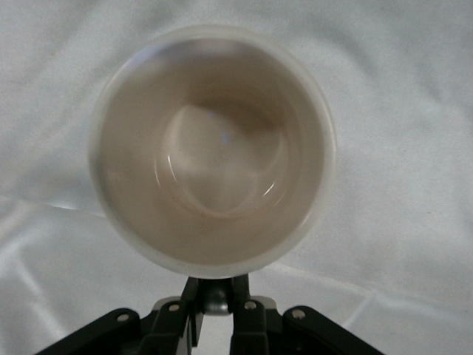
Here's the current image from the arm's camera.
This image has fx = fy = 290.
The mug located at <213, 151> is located 0.080 meters from the end effector's fingertips.
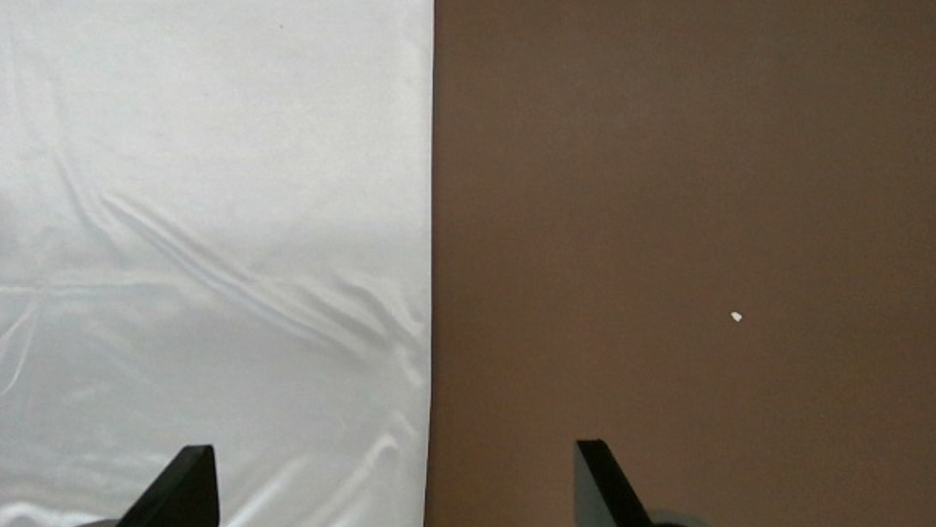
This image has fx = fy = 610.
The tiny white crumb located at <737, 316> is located 0.439 meters from the end effector's fingertips.
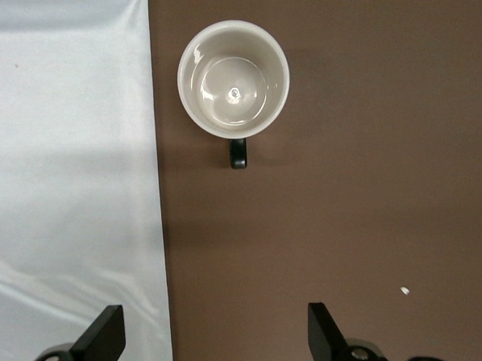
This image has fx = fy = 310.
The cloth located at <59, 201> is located 0.265 meters from the end effector's fingertips.
